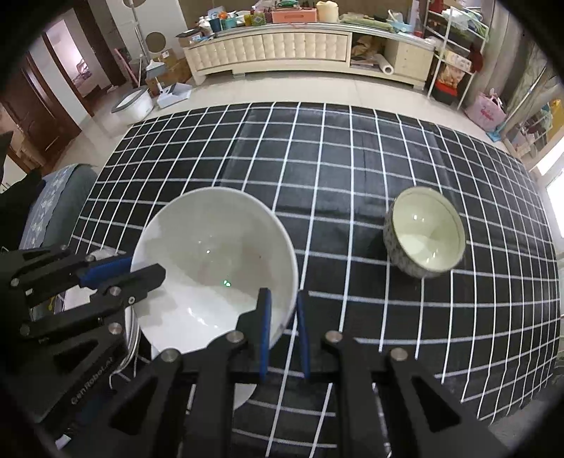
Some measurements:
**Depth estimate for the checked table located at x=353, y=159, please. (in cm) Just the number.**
30.4

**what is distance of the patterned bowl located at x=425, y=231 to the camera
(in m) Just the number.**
0.238

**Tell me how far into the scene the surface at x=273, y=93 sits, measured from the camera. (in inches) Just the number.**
43.2

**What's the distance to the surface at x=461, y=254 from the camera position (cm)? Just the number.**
17.7

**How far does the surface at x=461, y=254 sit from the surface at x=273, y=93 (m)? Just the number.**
1.319

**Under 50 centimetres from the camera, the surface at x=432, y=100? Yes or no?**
no

